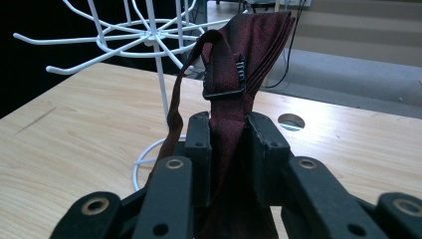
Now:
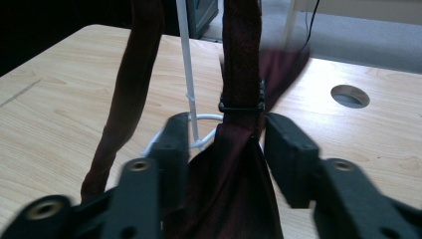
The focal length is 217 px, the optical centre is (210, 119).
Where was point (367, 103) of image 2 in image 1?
[303, 126]
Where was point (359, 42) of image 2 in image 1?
[334, 73]
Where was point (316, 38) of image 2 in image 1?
[296, 69]
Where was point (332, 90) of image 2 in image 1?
[280, 117]
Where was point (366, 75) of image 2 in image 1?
[306, 106]
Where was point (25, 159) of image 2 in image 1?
[46, 168]
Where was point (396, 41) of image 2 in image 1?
[366, 73]
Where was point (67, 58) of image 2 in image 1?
[76, 90]
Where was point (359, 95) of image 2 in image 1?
[299, 121]
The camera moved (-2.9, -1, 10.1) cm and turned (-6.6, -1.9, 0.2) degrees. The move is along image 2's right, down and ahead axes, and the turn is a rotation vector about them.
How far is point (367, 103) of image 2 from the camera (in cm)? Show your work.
Same point in image 1: (303, 126)
Lens distortion: small
Corrected for the turn = (303, 126) rotated by (6.6, 1.9, -0.2) degrees = (312, 101)
Shift in x = 312 - 367 = -55 px
Pixels from centre = 312 - 210 = 102 px
Depth = (focal length * move right - pixels from centre * move ahead) / shift = (217 * (-2.9) - 102 * 10.1) / (-55) = (-629.3 - 1030.2) / (-55) = -1659.5 / (-55) = 30.2 cm
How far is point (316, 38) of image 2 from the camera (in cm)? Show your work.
Same point in image 1: (296, 69)
Lens distortion: small
Corrected for the turn = (296, 69) rotated by (6.6, 1.9, -0.2) degrees = (307, 41)
Shift in x = 307 - 316 = -9 px, too small to triangulate
Depth by eye ~ 177.4 cm
